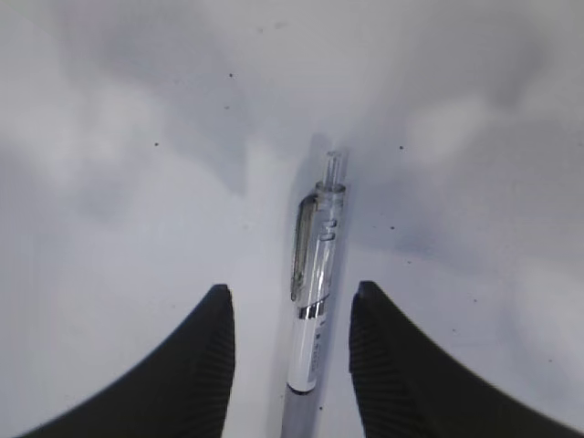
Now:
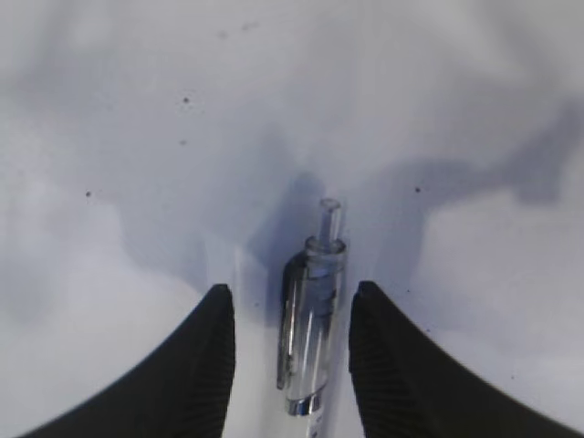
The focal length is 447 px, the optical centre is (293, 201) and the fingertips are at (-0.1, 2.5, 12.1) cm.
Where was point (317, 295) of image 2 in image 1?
[322, 223]
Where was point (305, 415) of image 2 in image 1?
[312, 318]
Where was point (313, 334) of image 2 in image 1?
[319, 254]
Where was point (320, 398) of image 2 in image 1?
[324, 305]
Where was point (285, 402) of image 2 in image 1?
[296, 310]
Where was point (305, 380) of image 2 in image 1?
[312, 290]
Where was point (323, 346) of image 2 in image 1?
[327, 264]
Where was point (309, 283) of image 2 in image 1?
[317, 214]
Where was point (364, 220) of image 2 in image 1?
[362, 160]
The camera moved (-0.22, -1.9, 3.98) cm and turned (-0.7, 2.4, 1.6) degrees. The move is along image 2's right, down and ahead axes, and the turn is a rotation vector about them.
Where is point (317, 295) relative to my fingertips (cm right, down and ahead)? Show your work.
In image 1: (322, 223)
Lens distortion: small
With the camera's turn undone = (322, 223) rotated by (0.7, -2.4, -1.6) degrees = (304, 217)
Shift in y = 217 − 295 = -78 px
Pixels from centre = 217 − 201 = 16 px
Depth = (focal length × move down − pixels from centre × move ahead) ÷ shift = (447 × (-1.9) − 16 × 3.98) ÷ (-78) = (-849.3 − 63.68) ÷ (-78) = -912.98 ÷ (-78) = 11.7 cm
Right of the camera = (x − centre x) × depth ÷ focal length = (317 − 293) × 11.7 ÷ 447 = 0.6 cm
Down from the camera = (y − centre y) × depth ÷ focal length = (295 − 201) × 11.7 ÷ 447 = 2.5 cm
Offset = (right, down, depth) − fingertips = (0.6, 2.5, 11.7) − (-0.1, 2.5, 12.1) = (0.7, 0.0, -0.4) cm
If I closed now, would that point be between the fingertips? yes
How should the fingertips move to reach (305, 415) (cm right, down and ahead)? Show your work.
In image 1: (312, 318)
Lens distortion: small
With the camera's turn undone = (312, 318) rotated by (0.7, -2.4, -1.6) degrees = (296, 312)
Shift in y = 312 − 415 = -103 px
Pixels from centre = 312 − 201 = 111 px
Depth = (focal length × move down − pixels from centre × move ahead) ÷ shift = (447 × (-1.9) − 111 × 3.98) ÷ (-103) = (-849.3 − 441.78) ÷ (-103) = -1291.08 ÷ (-103) = 12.5 cm
Right of the camera = (x − centre x) × depth ÷ focal length = (305 − 293) × 12.5 ÷ 447 = 0.3 cm
Down from the camera = (y − centre y) × depth ÷ focal length = (415 − 201) × 12.5 ÷ 447 = 6.0 cm
Offset = (right, down, depth) − fingertips = (0.3, 6.0, 12.5) − (-0.1, 2.5, 12.1) = (0.4, 3.5, 0.4) cm
If I closed now, would that point be between the fingertips? no
